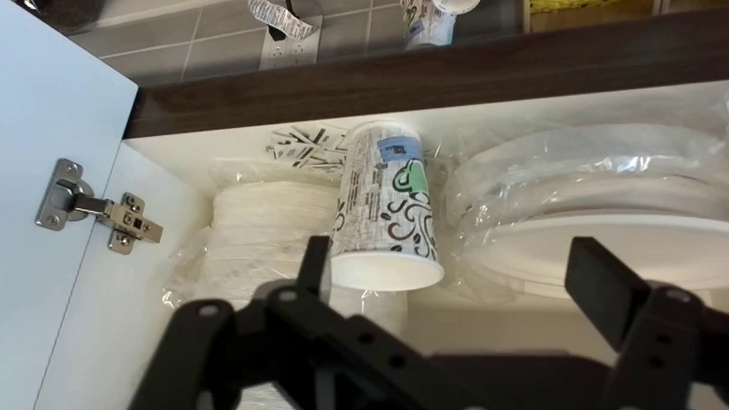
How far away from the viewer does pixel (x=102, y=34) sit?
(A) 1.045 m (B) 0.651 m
(A)

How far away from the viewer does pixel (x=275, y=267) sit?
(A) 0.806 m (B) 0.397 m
(B)

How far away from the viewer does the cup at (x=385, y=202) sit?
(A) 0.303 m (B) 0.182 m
(A)

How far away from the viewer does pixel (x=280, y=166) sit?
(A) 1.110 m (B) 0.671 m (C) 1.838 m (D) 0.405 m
(D)

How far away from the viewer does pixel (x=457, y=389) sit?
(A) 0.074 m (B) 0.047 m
(A)

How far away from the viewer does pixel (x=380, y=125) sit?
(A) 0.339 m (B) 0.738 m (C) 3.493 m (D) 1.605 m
(A)

